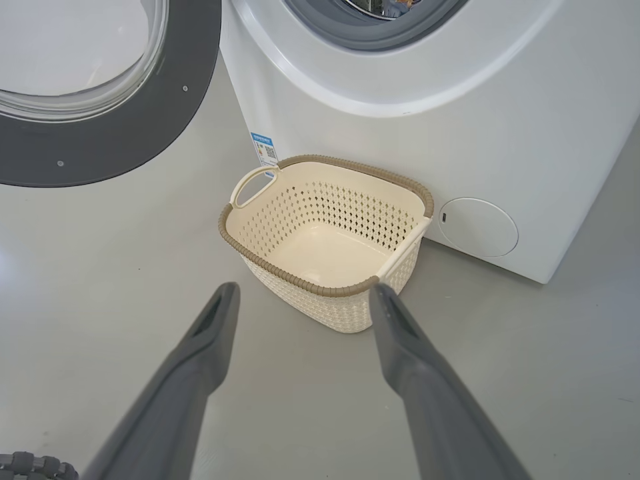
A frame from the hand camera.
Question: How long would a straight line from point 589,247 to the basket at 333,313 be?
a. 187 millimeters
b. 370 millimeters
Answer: b

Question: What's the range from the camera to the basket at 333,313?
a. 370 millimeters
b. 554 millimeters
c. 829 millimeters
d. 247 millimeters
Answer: a

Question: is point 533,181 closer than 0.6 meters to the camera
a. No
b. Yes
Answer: b

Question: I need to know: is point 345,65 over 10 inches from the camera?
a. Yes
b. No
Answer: a

